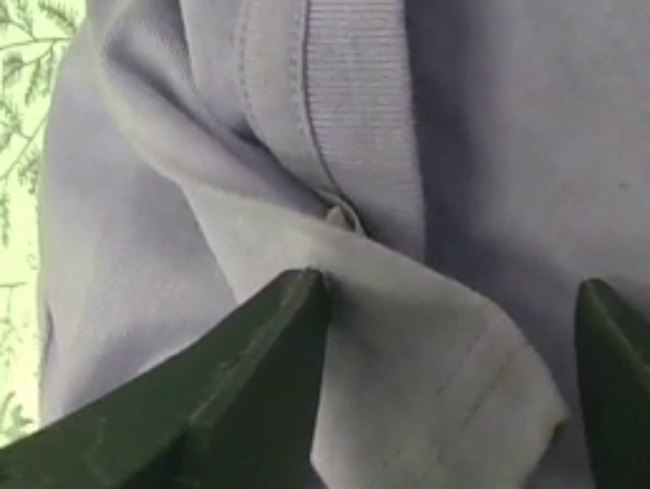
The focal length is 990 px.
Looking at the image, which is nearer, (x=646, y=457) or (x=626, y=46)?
(x=646, y=457)

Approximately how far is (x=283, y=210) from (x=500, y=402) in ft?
0.145

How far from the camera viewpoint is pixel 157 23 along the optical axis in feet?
0.539

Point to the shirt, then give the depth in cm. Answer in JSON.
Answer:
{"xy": [424, 402], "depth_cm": 15.5}

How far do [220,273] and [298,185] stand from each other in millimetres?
22

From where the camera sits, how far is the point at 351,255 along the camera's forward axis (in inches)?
5.90

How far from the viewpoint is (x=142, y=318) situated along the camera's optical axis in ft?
0.585

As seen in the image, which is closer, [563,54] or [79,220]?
[563,54]

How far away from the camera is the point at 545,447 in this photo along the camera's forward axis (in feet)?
0.497

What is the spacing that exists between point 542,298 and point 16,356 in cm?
22.1

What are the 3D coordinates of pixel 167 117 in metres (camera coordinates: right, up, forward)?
(-0.025, 0.020, 0.161)

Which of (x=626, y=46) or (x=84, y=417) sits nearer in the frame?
(x=84, y=417)

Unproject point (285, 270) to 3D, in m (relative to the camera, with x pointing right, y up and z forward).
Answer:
(-0.005, -0.004, 0.148)

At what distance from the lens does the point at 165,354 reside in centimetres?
17.8

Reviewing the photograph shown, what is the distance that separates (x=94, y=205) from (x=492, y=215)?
75 millimetres

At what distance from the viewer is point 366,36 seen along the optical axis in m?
0.146

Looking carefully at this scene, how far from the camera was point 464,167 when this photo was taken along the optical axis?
0.168m

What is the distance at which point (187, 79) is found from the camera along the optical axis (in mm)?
159
